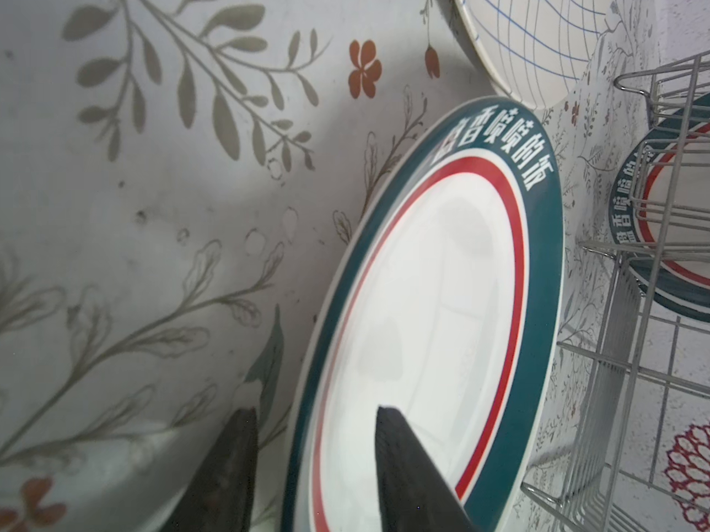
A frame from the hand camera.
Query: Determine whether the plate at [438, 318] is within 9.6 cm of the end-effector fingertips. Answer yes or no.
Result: Yes
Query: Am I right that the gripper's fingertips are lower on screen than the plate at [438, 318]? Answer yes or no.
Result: Yes
